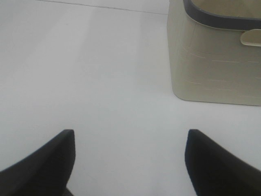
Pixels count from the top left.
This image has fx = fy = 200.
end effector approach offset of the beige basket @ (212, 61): 22.7 centimetres
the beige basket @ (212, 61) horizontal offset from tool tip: 13.8 centimetres to the right
